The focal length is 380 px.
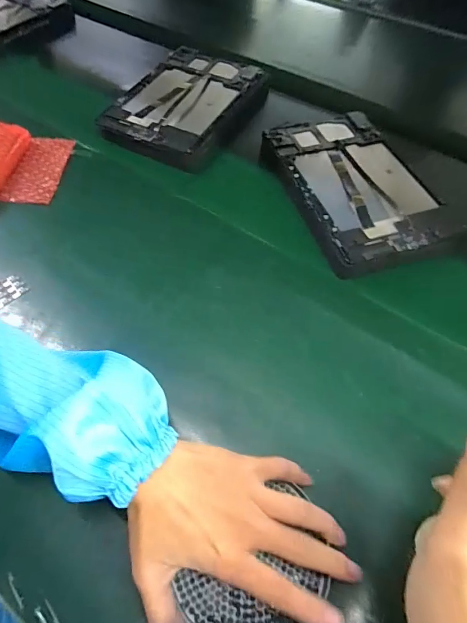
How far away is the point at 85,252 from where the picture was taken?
1.750 feet

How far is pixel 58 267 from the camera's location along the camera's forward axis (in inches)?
21.29

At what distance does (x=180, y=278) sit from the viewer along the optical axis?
1.792 ft

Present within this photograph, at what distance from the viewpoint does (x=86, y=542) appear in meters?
0.283

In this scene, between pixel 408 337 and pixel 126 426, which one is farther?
pixel 408 337

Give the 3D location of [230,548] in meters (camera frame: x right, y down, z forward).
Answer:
(-0.003, 0.149, 0.236)

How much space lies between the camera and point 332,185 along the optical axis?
0.470 metres

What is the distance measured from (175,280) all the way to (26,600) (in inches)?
15.48

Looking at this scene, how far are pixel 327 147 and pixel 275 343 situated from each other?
28.3 cm

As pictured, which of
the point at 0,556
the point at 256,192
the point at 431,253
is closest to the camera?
the point at 0,556

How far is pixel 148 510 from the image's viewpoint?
0.239 m

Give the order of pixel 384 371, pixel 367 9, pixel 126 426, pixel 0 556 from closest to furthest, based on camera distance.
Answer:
pixel 126 426 → pixel 0 556 → pixel 384 371 → pixel 367 9

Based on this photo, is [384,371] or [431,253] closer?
[384,371]

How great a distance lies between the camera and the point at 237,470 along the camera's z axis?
10.49 inches

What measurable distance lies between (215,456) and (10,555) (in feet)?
0.563

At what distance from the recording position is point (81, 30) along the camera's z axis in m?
0.705

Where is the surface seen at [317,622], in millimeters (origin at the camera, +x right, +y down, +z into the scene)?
(49, 188, 231)

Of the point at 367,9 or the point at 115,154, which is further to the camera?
the point at 367,9

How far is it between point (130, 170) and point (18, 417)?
1.173ft

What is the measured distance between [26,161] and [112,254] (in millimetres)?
159

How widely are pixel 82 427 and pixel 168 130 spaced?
413 mm

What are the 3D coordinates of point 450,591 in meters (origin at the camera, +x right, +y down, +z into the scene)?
(0.083, 0.109, 0.153)

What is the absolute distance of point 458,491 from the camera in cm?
16.6
